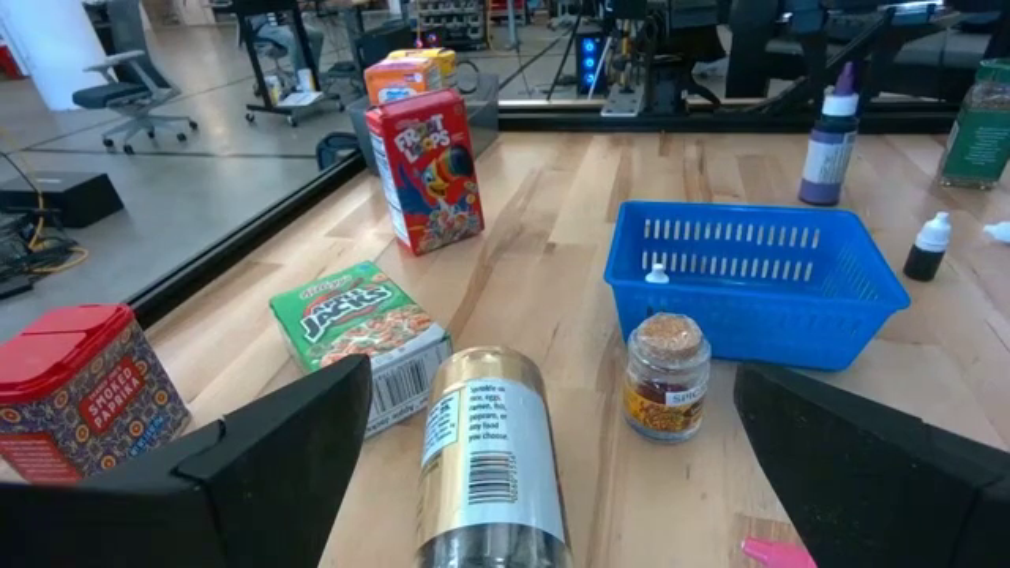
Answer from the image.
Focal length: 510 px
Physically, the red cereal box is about 14.6 cm in length.
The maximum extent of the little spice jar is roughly 7.2 cm.
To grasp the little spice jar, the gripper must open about 4.5 cm.
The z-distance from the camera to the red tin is 25.3 cm.
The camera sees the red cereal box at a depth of 48.0 cm.
